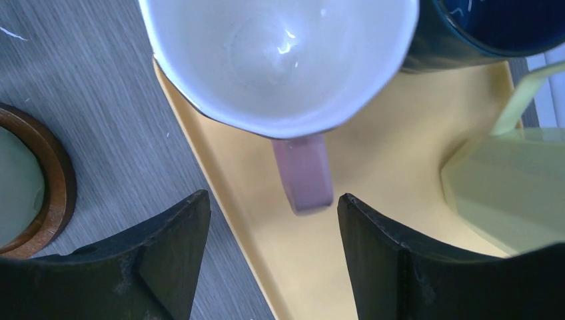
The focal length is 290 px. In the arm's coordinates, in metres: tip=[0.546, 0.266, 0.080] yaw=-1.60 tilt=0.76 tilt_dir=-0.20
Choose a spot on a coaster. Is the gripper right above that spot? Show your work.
Coaster: at (48, 225)
Going straight down, the gripper lands at: (261, 178)
Error right in the image ≈ -0.140 m
Error up in the image ≈ -0.027 m
Image right, in the arm's axes = (cos(yaw), sin(yaw)) = (cos(-1.60), sin(-1.60)) = (-0.029, -1.000)
Image up, in the arm's axes = (-sin(yaw), cos(yaw)) = (1.000, -0.029)
Move = error right · image right + error up · image up = -0.140 · (-0.029, -1.000) + (-0.027) · (1.000, -0.029) = (-0.023, 0.141) m
New position = tip + move = (0.546, 0.266) + (-0.023, 0.141) = (0.523, 0.407) m
Distance to move = √((-0.023)² + 0.141²) = 0.143 m
Lined up (within 0.02 m)? 0.143 ≥ 0.02, so no
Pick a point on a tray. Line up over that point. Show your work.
Tray: at (391, 147)
Going straight down, the gripper lands at: (261, 178)
Error right in the image ≈ 0.095 m
Error up in the image ≈ 0.022 m
Image right, in the arm's axes = (cos(yaw), sin(yaw)) = (cos(-1.60), sin(-1.60)) = (-0.029, -1.000)
Image up, in the arm's axes = (-sin(yaw), cos(yaw)) = (1.000, -0.029)
Move = error right · image right + error up · image up = 0.095 · (-0.029, -1.000) + 0.022 · (1.000, -0.029) = (0.019, -0.096) m
New position = tip + move = (0.546, 0.266) + (0.019, -0.096) = (0.565, 0.170) m
Distance to move = √(0.019² + (-0.096)²) = 0.098 m
Already lined up (within 0.02 m)? 0.098 ≥ 0.02, so no
